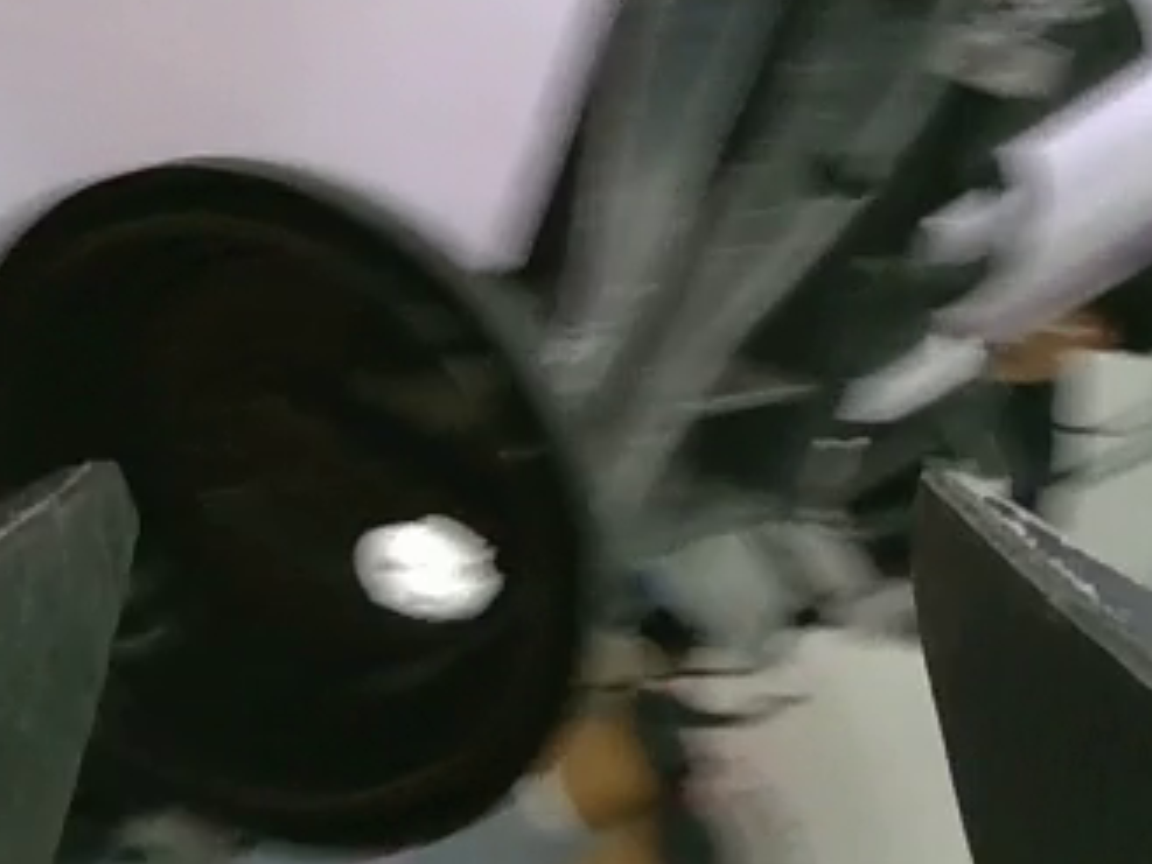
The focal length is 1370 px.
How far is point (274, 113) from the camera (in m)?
0.763
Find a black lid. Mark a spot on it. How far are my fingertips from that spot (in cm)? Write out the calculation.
Where the fingertips would meet: pixel (514, 492), depth ≈ 14.8 cm
Black lid: pixel (299, 379), depth ≈ 17.0 cm
Forward = object depth − fingertip depth = 17.0 − 14.8 = 2.2 cm
Right of the fingertips ≈ -2.8 cm
Down from the fingertips ≈ -1.0 cm
Straight-line distance = √(forward² + right² + down²) = √(2.2² + (-2.8)² + (-1.0)²) = 3.7 cm
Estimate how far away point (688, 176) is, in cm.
21.5
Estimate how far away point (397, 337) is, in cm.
16.0
